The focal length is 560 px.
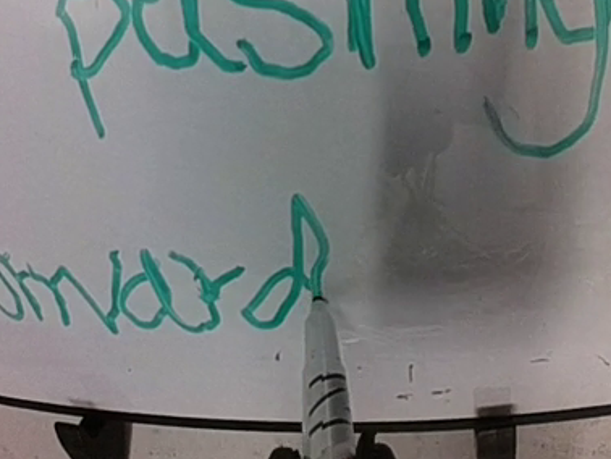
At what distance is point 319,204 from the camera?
0.135m

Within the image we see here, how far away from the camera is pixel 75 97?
0.129m

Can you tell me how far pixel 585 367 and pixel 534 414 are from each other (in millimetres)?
26

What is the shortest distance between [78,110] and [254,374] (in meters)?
0.098

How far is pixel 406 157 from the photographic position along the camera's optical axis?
12.4cm

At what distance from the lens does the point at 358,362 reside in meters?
0.166

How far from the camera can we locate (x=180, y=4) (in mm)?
112

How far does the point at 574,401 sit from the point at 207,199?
0.436 ft

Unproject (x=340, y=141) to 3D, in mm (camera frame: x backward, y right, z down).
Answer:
(-125, 8, -20)

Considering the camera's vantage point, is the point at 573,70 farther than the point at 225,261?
No

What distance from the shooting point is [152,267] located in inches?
6.15

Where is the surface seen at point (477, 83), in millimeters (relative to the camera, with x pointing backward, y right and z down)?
(-112, 37, -31)

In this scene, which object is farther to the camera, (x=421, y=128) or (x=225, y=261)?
(x=225, y=261)

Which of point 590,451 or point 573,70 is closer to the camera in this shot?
point 573,70

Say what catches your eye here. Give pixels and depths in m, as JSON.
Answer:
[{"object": "whiteboard", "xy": [598, 270], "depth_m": 0.134}, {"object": "marker", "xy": [324, 391], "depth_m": 0.109}]

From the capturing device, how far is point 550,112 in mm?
112

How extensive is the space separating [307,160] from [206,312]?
6.1 cm

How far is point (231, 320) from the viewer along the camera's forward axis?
164 mm
